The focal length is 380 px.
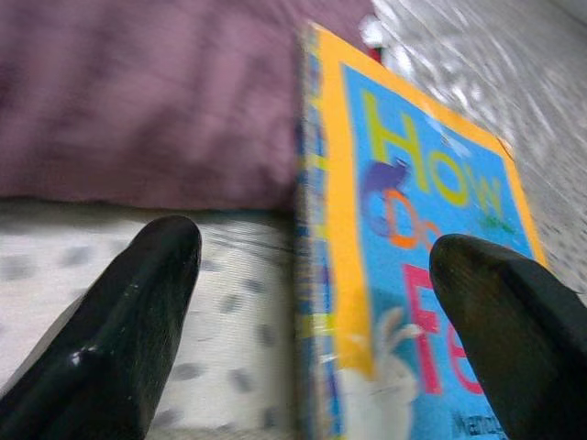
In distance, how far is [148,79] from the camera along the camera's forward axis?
0.323 feet

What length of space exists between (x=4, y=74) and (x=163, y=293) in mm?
60

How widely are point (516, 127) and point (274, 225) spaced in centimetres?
33.7

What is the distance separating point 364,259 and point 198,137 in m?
0.067

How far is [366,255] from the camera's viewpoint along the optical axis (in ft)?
0.422

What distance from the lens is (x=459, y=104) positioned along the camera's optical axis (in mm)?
327

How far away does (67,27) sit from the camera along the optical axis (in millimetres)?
84

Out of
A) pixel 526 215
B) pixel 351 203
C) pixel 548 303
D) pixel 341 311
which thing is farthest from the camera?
pixel 526 215

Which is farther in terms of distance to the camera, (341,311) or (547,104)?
(547,104)

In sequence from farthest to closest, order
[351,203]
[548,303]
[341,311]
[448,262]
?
[351,203], [341,311], [448,262], [548,303]

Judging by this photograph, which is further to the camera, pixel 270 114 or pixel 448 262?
pixel 270 114

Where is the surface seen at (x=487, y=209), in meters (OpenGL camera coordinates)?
(0.104, 0.006, -0.201)

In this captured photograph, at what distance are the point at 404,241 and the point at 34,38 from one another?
12.7cm

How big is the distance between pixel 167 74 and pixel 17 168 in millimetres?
45

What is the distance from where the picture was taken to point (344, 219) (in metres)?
0.130

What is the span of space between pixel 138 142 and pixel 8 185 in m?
0.034

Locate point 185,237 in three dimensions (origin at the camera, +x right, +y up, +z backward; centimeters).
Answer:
(-2.7, -0.4, -8.9)

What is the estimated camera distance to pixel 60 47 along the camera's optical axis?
0.084m

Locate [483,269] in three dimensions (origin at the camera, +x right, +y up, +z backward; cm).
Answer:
(3.9, -1.0, -7.6)

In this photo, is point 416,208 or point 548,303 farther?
point 416,208

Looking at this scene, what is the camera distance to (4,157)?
89mm

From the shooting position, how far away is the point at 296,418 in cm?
11.9

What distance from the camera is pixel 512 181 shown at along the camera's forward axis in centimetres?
23.8
